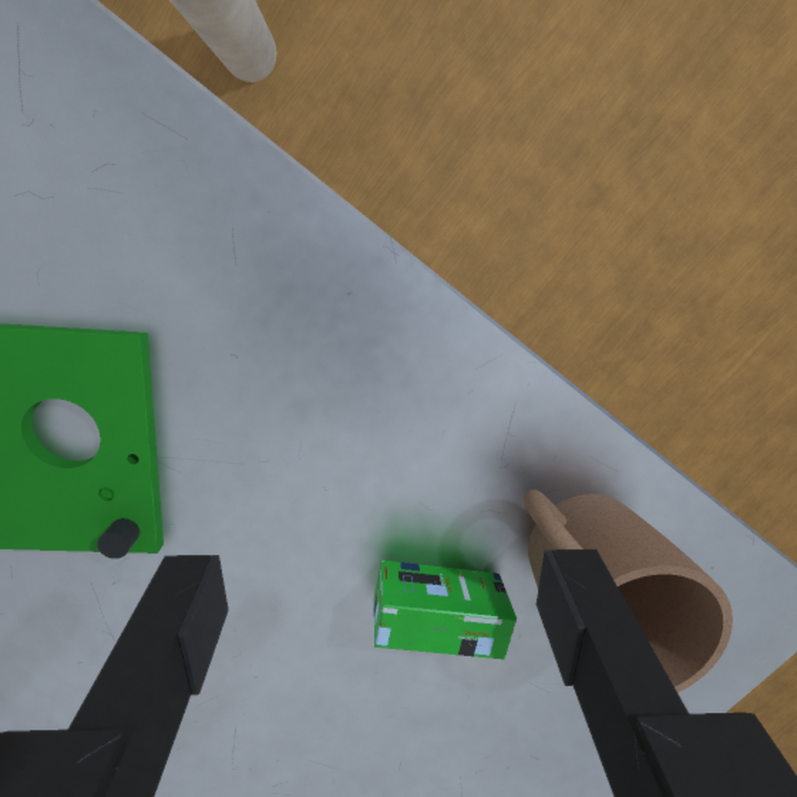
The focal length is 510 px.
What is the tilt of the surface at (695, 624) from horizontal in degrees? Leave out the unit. 87
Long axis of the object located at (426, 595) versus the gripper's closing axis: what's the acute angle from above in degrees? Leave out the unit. 10
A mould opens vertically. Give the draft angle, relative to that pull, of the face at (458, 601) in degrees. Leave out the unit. 0
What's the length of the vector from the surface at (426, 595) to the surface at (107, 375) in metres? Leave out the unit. 0.20
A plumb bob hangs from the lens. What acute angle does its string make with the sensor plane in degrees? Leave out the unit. 71
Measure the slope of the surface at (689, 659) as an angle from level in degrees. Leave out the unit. 89
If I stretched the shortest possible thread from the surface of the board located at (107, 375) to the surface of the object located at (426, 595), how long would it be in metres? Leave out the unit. 0.13
